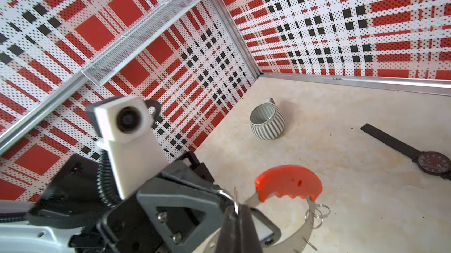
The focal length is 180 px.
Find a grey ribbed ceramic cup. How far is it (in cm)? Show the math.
Location: (272, 131)
Endpoints: (257, 106), (277, 137)
Size in the image = sqrt((277 - 257)**2 + (137 - 106)**2) = 37 px
True size ~ 10.8 cm
Depth = focal length * true size / size in the image = 180 * 10.8 / 37 = 52.5 cm
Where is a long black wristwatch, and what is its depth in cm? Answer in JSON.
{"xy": [433, 163], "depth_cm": 30.3}
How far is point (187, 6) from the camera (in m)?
0.599
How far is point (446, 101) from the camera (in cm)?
35.7
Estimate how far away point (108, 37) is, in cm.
55.4
